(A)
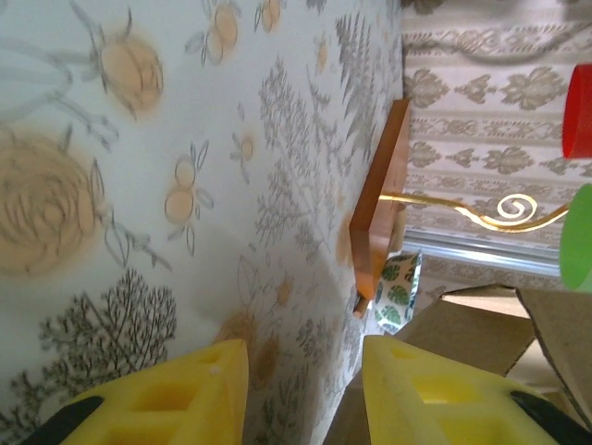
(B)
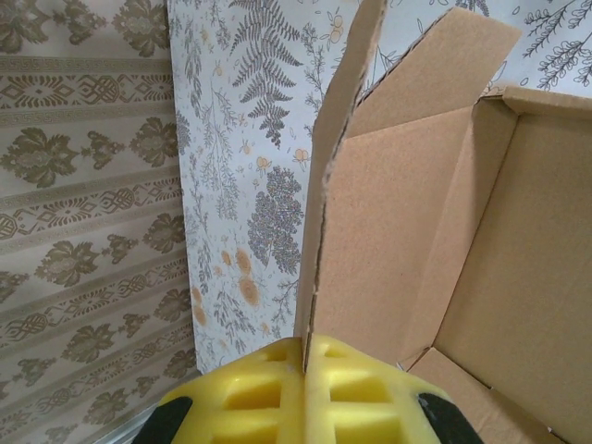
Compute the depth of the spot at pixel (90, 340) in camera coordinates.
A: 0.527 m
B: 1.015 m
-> A: 0.527 m
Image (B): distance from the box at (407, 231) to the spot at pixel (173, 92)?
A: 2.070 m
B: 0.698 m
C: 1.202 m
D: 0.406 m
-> D: 0.406 m
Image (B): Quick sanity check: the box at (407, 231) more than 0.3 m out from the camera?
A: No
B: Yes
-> A: No
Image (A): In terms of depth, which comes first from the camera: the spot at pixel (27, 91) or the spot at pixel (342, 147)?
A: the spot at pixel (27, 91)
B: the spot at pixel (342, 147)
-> A: the spot at pixel (27, 91)
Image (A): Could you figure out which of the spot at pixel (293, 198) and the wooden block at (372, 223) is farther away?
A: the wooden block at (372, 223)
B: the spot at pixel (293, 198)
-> A: the wooden block at (372, 223)
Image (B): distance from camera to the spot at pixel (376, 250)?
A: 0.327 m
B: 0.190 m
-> B: 0.190 m
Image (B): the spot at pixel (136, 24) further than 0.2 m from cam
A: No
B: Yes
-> B: Yes
